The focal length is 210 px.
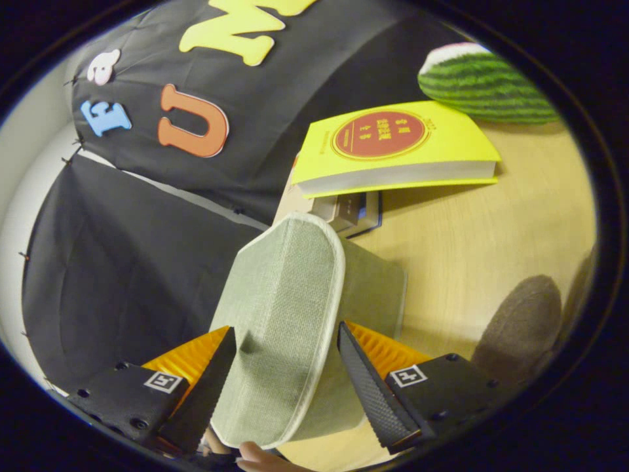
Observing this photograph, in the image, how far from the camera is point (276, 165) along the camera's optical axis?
646 millimetres

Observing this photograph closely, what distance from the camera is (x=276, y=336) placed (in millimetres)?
113

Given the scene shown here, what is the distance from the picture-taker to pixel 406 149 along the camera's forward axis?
0.20 m

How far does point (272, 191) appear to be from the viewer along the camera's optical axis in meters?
0.77

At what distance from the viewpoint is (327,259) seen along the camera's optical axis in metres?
0.14

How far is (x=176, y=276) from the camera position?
0.84 metres

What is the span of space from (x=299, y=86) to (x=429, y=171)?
1.329 feet

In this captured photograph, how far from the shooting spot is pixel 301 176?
0.26 m

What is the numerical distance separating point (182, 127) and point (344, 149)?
63.1cm

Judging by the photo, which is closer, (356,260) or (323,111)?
(356,260)

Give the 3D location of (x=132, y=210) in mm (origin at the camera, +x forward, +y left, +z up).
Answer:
(772, 918, 157)

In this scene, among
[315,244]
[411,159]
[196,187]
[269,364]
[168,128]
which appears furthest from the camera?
[196,187]

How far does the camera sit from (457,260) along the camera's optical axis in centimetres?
19.1

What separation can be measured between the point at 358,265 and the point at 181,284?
38.71 inches

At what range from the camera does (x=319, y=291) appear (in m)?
0.13

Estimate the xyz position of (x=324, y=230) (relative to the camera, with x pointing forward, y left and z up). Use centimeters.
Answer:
(14.8, -0.7, 0.4)

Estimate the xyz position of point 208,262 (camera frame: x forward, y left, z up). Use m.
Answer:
(0.899, 0.495, -0.145)

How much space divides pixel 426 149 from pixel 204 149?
70.8cm

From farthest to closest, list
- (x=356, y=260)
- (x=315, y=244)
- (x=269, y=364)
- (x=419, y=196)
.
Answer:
(x=419, y=196) → (x=356, y=260) → (x=315, y=244) → (x=269, y=364)

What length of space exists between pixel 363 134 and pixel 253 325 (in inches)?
11.19

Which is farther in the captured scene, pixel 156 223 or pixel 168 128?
pixel 156 223

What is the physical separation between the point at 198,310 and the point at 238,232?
19.48 inches

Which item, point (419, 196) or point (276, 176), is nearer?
point (419, 196)
